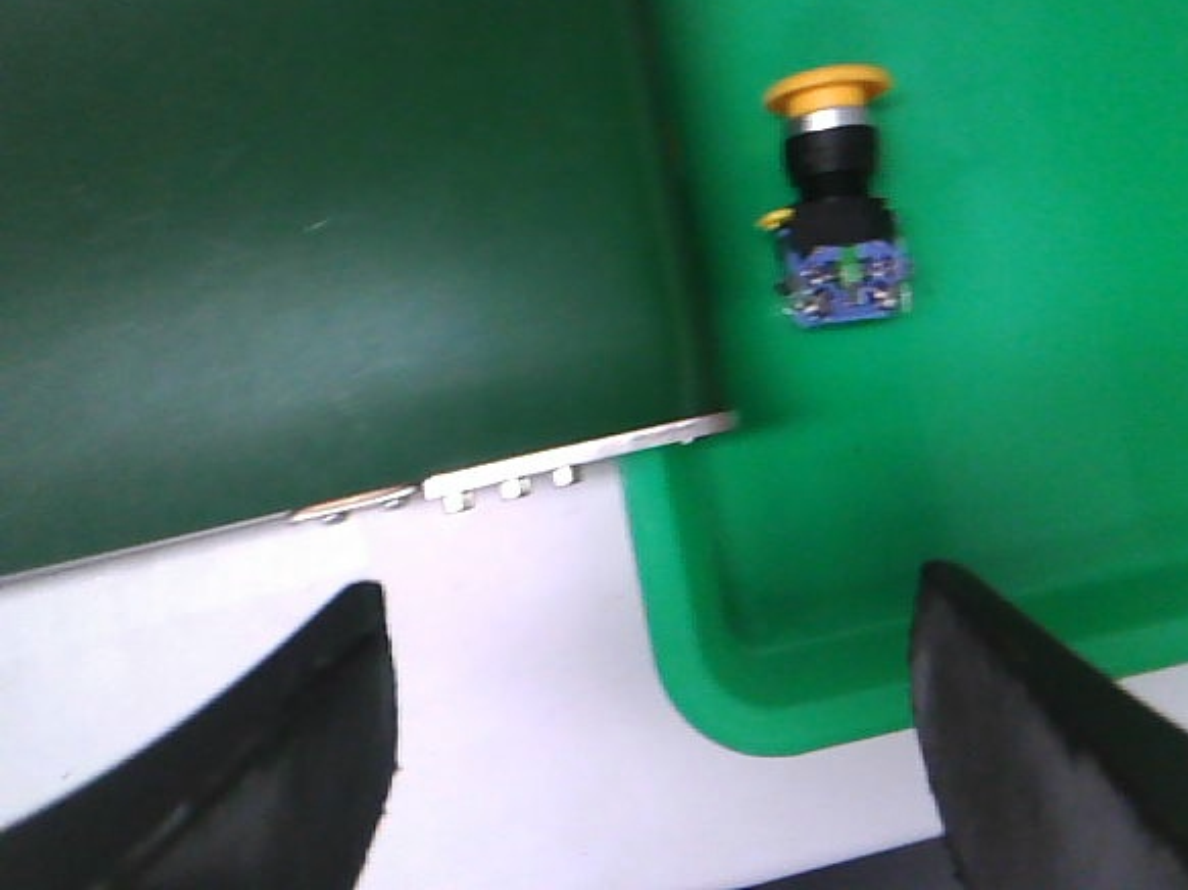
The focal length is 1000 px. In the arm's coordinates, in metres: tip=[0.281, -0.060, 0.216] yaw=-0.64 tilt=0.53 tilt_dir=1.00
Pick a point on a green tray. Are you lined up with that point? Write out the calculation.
Green tray: pixel (1076, 425)
Where the gripper would land: (689, 587)
Offset right in the picture ≈ 0.127 m
Offset up in the picture ≈ 0.047 m
Picture right, in the arm's axes = (cos(yaw), sin(yaw)) = (cos(-0.64), sin(-0.64)) = (0.802, -0.597)
Picture up, in the arm's axes = (-sin(yaw), cos(yaw)) = (0.597, 0.802)
Move = offset right × picture right + offset up × picture up = 0.127 × (0.802, -0.597) + 0.047 × (0.597, 0.802) = (0.130, -0.038) m
Target = tip + move = (0.281, -0.060) + (0.130, -0.038) = (0.411, -0.098) m
Length of the move = √(0.130² + (-0.038)²) = 0.135 m
Lined up (within 0.02 m)? 0.135 ≥ 0.02, so no
